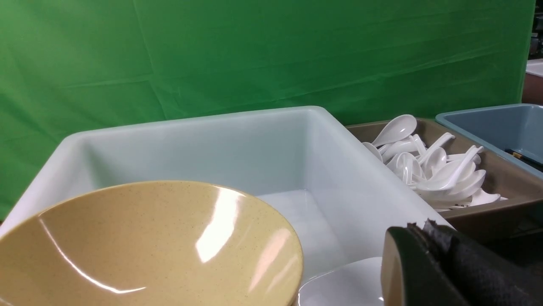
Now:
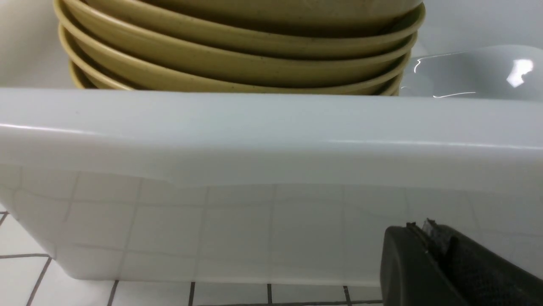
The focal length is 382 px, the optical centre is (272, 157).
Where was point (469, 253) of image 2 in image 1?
on the gripper
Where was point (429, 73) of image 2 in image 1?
[316, 293]
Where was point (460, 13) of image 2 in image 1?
[339, 198]
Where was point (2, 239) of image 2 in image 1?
out of view
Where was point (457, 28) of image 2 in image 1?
[340, 210]
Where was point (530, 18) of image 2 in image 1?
[383, 225]
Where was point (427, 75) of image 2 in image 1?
[314, 295]
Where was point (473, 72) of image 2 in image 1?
[349, 287]
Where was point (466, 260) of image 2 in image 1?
on the gripper
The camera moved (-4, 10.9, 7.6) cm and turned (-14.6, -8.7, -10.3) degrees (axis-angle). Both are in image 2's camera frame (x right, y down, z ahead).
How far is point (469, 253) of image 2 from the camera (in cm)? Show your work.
Match in image 1: it moves with the camera, so can't triangulate
Estimated depth: about 9.6 cm
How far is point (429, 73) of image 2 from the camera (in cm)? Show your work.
Match in image 1: (316, 293)
Lens distortion: small
Corrected for the turn = (316, 293) rotated by (14.6, 8.7, 10.3) degrees = (356, 203)
Parallax in y = 203 - 73 = 130 px
Pixels from centre = 203 - 157 = 46 px
Depth = (focal length * move down - pixels from centre * move ahead) / parallax = (382 * 10.9 - 46 * 7.6) / 130 = (4163.8 - 349.6) / 130 = 3814.2 / 130 = 29.3 cm
